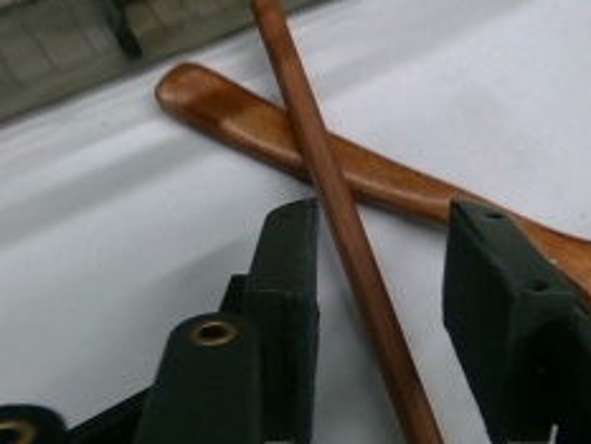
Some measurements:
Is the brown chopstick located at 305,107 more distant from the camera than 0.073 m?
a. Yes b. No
a. Yes
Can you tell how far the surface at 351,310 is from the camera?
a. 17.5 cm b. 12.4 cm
b. 12.4 cm
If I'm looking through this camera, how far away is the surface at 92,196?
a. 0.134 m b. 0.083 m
a. 0.134 m
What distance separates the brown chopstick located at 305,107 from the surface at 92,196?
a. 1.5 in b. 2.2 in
b. 2.2 in
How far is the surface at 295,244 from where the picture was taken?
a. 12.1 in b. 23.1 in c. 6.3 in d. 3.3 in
d. 3.3 in
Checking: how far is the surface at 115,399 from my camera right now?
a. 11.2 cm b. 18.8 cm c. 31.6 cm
a. 11.2 cm
